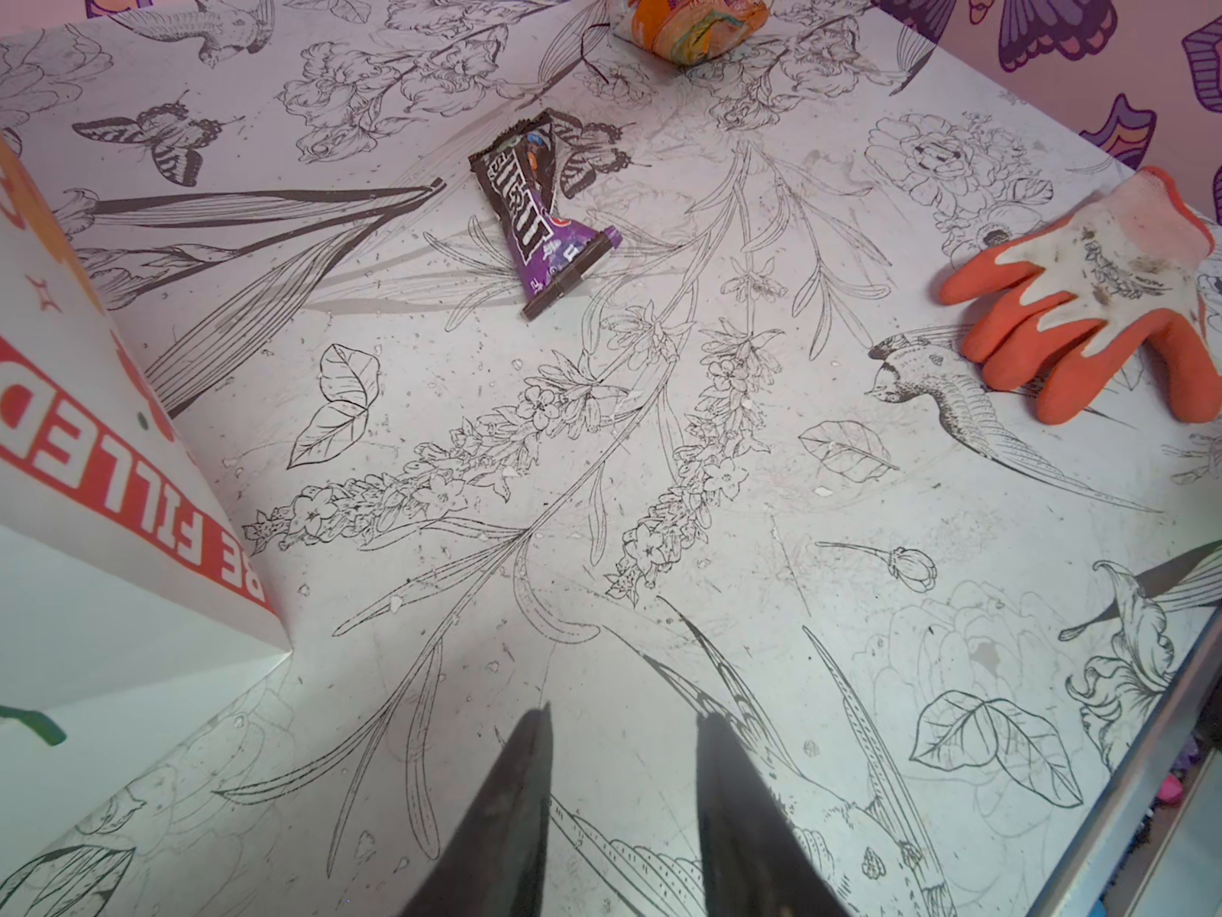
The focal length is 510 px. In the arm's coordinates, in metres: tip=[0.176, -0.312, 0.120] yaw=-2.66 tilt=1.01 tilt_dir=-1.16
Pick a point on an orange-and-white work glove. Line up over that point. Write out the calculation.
Orange-and-white work glove: at (1096, 278)
Spot straight below the gripper: (593, 758)
Error right in the image ≈ 0.298 m
Error up in the image ≈ 0.235 m
Image right, in the arm's axes = (cos(yaw), sin(yaw)) = (cos(-2.66), sin(-2.66)) = (-0.886, -0.463)
Image up, in the arm's axes = (-sin(yaw), cos(yaw)) = (0.463, -0.886)
Move = error right × image right + error up × image up = 0.298 × (-0.886, -0.463) + 0.235 × (0.463, -0.886) = (-0.155, -0.346) m
Target = tip + move = (0.176, -0.312) + (-0.155, -0.346) = (0.021, -0.658) m
Distance to move = √((-0.155)² + (-0.346)²) = 0.379 m
Lined up to begin with (within 0.02 m)? 0.379 ≥ 0.02, so no
